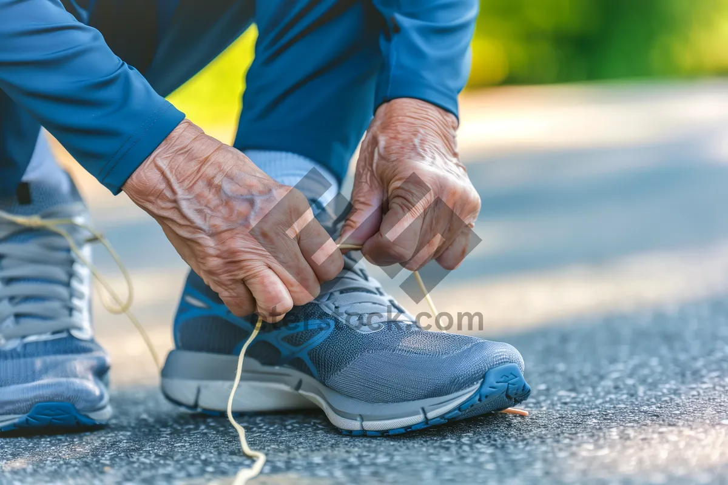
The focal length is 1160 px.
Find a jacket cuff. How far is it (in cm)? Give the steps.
Location: (139, 146)
Edges: (104, 185), (175, 108)
Size in the image = sqrt((175 - 104)^2 + (185 - 108)^2) = 105 px
Real size ≈ 7.6 cm
Depth = focal length * real size / size in the image = 1160 * 7.6 / 105 = 84.0 cm
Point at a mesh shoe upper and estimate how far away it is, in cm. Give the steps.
Location: (346, 341)
Edges: (178, 314), (521, 367)
Size in the image = sqrt((521 - 178)^2 + (367 - 314)^2) = 347 px
Real size ≈ 27.4 cm
Depth = focal length * real size / size in the image = 1160 * 27.4 / 347 = 91.6 cm
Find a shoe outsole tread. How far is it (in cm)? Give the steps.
Location: (477, 401)
Edges: (168, 398), (529, 393)
Size in the image = sqrt((529 - 168)^2 + (398 - 393)^2) = 361 px
Real size ≈ 26.2 cm
Depth = focal length * real size / size in the image = 1160 * 26.2 / 361 = 84.2 cm
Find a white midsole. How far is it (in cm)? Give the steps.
Location: (286, 401)
Edges: (161, 388), (463, 401)
Size in the image = sqrt((463 - 161)^2 + (401 - 388)^2) = 302 px
Real size ≈ 25.4 cm
Depth = focal length * real size / size in the image = 1160 * 25.4 / 302 = 97.6 cm
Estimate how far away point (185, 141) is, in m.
0.849
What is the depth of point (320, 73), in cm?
99.3
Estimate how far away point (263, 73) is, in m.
0.994
